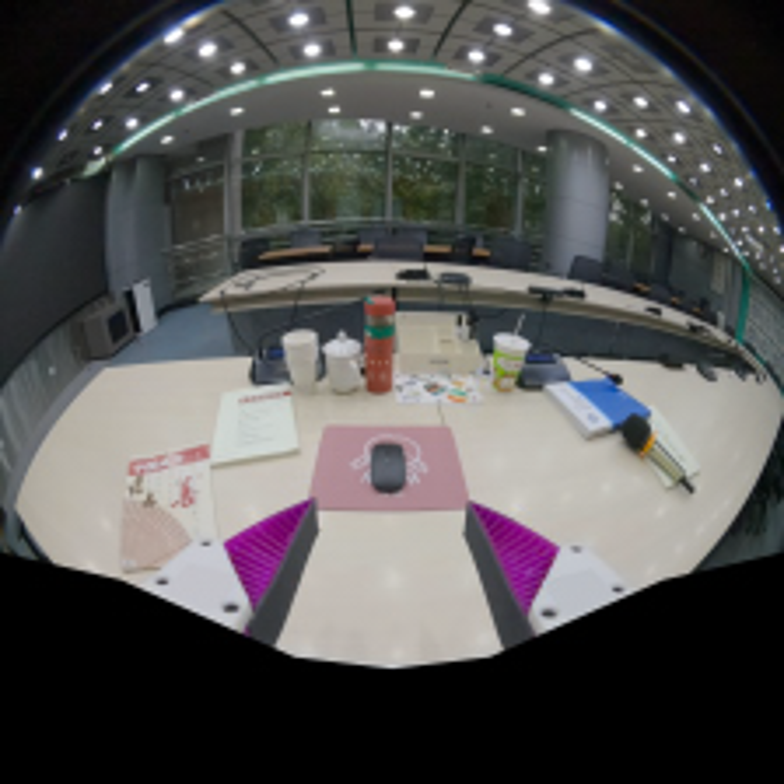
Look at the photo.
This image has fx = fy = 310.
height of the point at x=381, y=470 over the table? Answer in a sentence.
Its height is 1.8 cm.
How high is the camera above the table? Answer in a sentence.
The camera is at 40.2 cm.
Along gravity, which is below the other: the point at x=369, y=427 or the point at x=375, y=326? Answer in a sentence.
The point at x=369, y=427 is lower.
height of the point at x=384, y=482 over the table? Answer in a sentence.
Its height is 1.5 cm.
